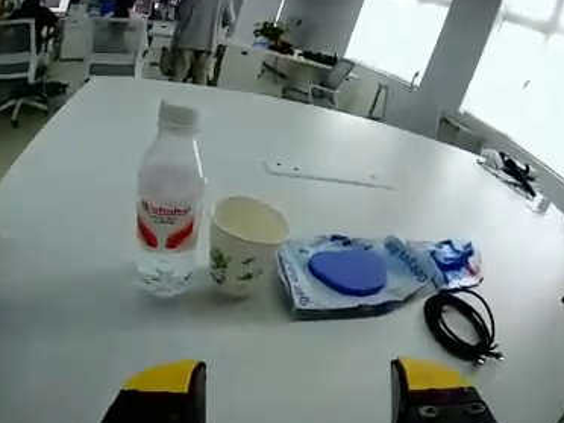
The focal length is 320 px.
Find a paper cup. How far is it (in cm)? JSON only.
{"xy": [231, 264], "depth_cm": 27.4}
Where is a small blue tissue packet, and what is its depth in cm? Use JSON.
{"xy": [335, 275], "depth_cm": 36.4}
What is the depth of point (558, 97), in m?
1.83
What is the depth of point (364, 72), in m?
3.86
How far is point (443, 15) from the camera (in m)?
2.84
